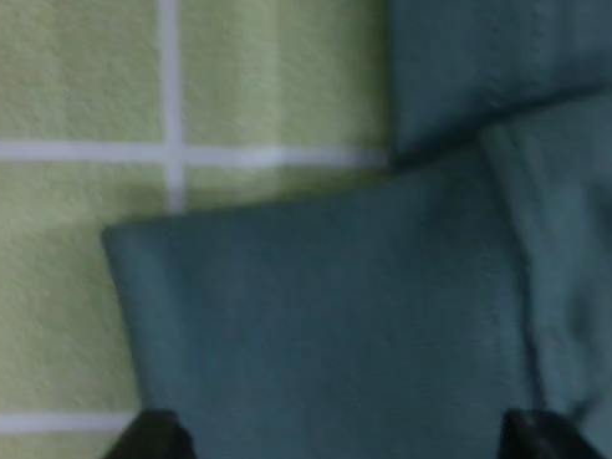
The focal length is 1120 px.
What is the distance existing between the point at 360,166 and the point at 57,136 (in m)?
0.043

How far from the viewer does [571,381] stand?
167mm

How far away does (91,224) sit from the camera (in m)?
0.161

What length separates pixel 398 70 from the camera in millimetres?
159

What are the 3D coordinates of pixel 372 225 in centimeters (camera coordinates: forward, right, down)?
(15.9, 0.9, -0.1)

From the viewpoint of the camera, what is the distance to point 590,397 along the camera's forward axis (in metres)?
0.168

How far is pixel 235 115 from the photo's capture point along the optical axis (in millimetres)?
159

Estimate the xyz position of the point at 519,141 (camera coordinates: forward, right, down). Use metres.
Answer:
(0.160, 0.031, -0.013)

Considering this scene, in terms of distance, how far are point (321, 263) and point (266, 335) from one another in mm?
13

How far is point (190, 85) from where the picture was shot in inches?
6.22

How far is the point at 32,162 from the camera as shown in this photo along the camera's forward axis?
0.159m

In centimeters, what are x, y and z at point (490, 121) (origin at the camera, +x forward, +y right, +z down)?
(16.0, 2.6, -1.5)

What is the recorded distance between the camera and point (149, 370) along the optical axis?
16.2cm

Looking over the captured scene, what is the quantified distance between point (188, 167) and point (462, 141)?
0.039m

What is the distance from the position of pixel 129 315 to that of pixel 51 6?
45 mm

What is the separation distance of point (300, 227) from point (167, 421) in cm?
5.2

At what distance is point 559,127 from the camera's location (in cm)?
16.1

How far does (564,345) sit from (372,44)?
0.053 metres
